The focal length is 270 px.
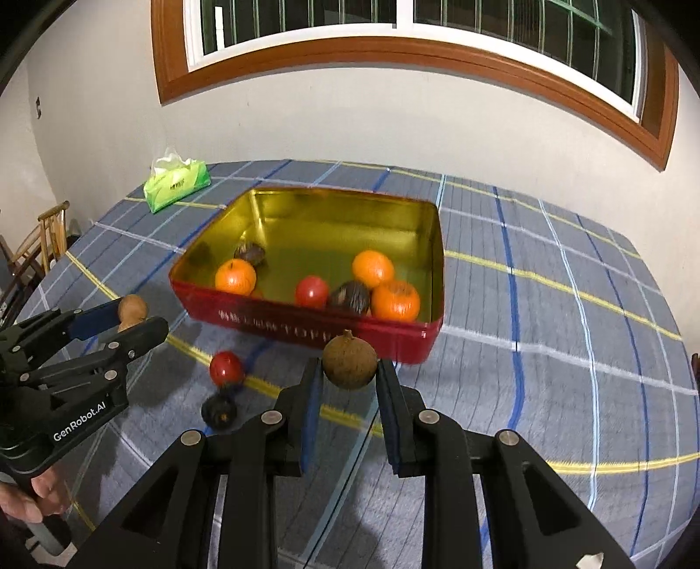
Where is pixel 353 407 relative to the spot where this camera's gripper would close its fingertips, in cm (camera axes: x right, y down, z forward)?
(0.2, 4.1, 5.0)

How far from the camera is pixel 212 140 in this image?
64.9 centimetres

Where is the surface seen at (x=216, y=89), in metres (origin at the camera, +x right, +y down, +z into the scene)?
(-0.373, -0.589, 0.523)

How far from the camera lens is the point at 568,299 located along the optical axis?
0.803ft

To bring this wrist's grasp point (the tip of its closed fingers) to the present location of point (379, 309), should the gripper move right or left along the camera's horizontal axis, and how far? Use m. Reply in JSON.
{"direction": "right", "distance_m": 0.023}

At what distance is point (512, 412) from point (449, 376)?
0.203ft

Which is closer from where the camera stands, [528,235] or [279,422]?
[279,422]

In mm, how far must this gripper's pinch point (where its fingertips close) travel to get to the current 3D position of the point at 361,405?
65

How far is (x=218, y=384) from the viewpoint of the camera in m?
0.176

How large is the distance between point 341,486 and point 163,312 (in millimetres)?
240

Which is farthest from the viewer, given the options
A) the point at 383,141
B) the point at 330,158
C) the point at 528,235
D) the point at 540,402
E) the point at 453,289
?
the point at 330,158

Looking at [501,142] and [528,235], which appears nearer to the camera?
[528,235]

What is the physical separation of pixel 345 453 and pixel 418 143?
0.613 m

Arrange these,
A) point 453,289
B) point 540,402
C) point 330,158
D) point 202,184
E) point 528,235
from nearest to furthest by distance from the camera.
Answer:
point 540,402
point 453,289
point 528,235
point 202,184
point 330,158

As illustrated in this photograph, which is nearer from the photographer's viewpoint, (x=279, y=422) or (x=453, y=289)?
(x=279, y=422)

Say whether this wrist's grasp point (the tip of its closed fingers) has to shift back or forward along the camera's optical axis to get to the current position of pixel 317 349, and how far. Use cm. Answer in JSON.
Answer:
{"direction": "forward", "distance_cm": 8.2}

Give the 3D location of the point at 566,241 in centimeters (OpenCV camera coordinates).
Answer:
(35.9, -9.1, 32.9)

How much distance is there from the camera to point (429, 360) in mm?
203

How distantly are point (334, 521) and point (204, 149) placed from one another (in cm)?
94.0

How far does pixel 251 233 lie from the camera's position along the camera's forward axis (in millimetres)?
329

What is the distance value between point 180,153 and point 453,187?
0.874 m

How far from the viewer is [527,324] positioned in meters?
0.223

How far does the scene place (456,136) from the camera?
0.492 metres

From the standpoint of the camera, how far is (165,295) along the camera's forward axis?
0.842 ft

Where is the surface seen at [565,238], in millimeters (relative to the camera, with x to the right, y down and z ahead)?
(364, -99, 335)

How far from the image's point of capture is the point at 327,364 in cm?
11.4

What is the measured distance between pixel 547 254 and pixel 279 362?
36.9cm
